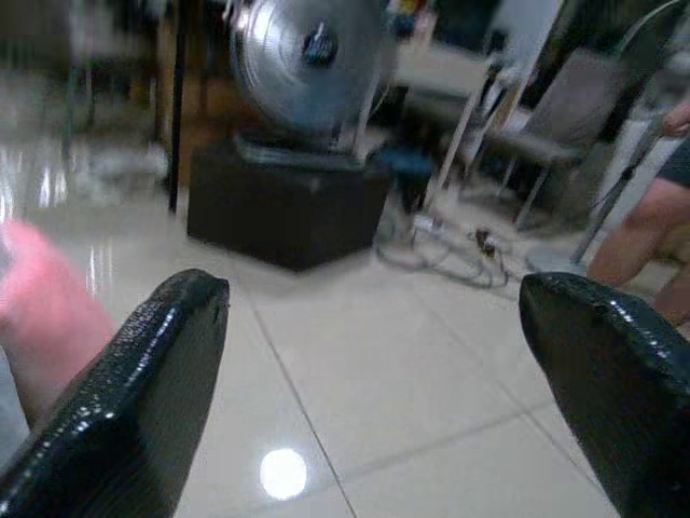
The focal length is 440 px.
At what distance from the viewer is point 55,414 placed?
5.6 centimetres

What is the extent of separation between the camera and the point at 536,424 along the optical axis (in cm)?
98.8

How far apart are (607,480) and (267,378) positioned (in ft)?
2.955

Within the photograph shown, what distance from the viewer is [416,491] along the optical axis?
0.798m

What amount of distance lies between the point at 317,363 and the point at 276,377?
0.103 meters

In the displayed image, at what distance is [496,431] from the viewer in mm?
944

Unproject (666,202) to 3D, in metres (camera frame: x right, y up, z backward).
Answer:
(0.797, 0.128, -1.070)

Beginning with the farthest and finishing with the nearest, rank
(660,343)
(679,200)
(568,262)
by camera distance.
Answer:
(568,262) → (679,200) → (660,343)

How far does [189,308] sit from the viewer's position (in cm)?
7.7

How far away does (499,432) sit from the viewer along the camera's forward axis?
3.104 ft

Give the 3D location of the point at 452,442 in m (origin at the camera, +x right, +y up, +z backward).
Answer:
(0.223, -0.390, -0.896)

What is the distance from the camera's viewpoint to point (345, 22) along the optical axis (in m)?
1.133

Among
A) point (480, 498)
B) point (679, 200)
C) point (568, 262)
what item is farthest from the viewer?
point (568, 262)

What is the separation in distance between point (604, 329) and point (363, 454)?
33.40 inches

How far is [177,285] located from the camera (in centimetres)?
8.3

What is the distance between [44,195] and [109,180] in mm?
180

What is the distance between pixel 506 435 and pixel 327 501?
1.407 feet

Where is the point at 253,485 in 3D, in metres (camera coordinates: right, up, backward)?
(-0.155, -0.393, -0.740)

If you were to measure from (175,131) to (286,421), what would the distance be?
0.883 metres

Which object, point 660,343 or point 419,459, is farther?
point 419,459

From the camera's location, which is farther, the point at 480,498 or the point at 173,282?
the point at 480,498

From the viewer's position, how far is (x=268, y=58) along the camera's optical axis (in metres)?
1.108
